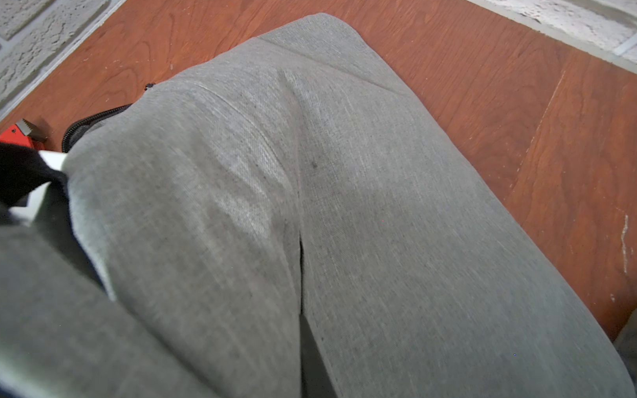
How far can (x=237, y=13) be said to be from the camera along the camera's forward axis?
321 mm

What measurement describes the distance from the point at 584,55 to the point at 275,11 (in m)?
0.36

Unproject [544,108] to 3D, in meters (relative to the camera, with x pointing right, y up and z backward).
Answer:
(0.238, 0.092, -0.307)

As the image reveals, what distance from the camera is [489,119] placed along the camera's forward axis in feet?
0.98

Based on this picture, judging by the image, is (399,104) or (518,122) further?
(518,122)

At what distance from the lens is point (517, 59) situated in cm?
32.3

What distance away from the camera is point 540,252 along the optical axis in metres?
0.24

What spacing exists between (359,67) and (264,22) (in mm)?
144

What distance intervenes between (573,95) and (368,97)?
231 mm

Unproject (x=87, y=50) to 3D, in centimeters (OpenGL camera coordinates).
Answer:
(-29.7, 17.8, -29.6)

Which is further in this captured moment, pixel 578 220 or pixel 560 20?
pixel 560 20

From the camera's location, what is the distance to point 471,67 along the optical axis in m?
0.32

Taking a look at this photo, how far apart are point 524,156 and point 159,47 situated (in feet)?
1.41

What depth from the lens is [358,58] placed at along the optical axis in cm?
28.3

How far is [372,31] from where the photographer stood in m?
0.32

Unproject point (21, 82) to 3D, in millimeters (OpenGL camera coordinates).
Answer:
(-410, 150, -309)

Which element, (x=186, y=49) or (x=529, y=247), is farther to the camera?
(x=186, y=49)

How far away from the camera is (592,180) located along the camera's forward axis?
287 mm

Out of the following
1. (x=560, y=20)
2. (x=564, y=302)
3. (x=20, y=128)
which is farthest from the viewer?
(x=560, y=20)

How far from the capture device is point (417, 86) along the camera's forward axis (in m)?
0.30

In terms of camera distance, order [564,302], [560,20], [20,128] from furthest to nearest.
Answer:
1. [560,20]
2. [20,128]
3. [564,302]

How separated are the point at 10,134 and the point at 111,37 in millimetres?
159

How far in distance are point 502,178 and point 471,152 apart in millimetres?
36
